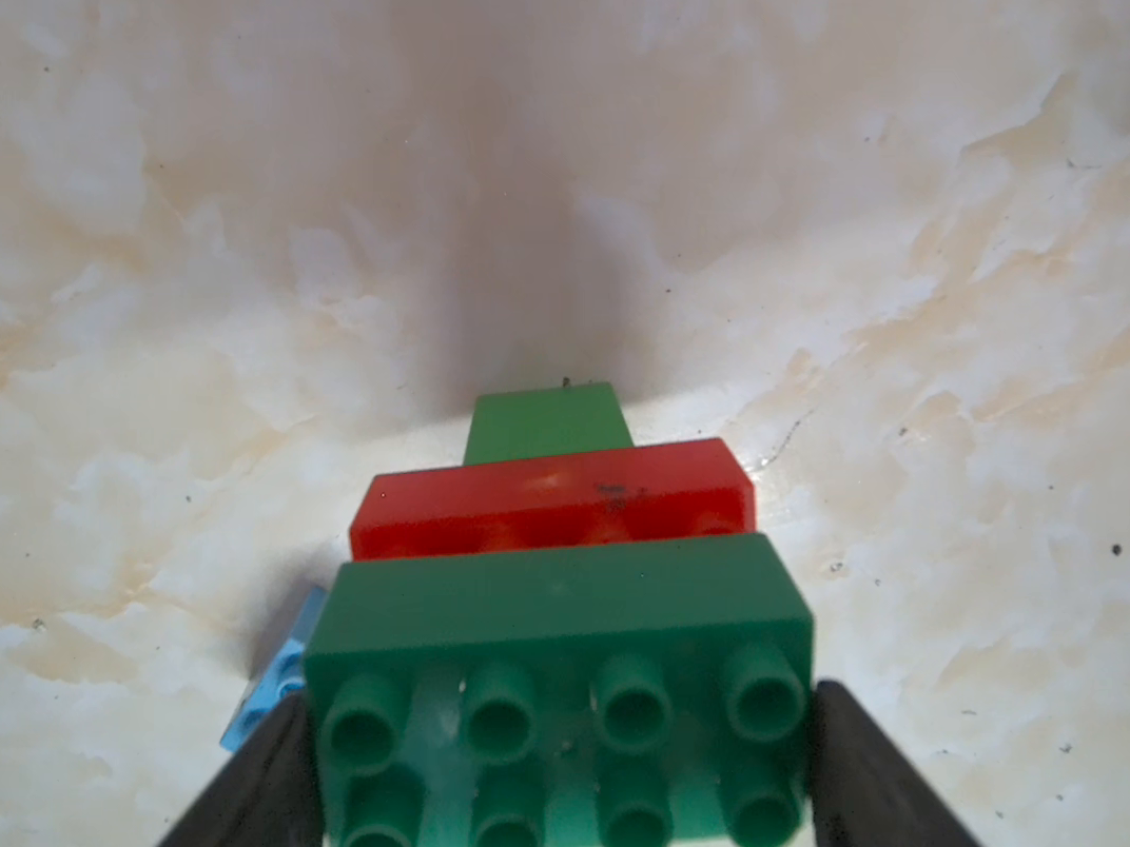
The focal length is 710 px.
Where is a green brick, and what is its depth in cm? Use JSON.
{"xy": [462, 661], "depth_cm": 8.3}
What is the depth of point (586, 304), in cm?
16.2
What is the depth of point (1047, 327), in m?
0.171
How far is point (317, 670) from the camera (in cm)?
8.4
